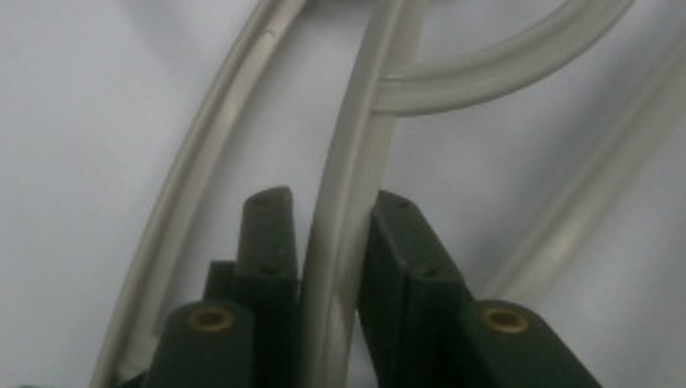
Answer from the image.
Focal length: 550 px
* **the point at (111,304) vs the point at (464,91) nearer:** the point at (464,91)
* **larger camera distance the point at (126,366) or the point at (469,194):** the point at (469,194)
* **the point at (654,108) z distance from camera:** 12.3 cm
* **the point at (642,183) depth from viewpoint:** 14.2 cm
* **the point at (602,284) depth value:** 13.9 cm
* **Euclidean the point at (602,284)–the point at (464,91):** 6.8 cm
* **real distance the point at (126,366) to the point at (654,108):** 12.2 cm
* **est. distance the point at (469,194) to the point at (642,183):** 4.1 cm
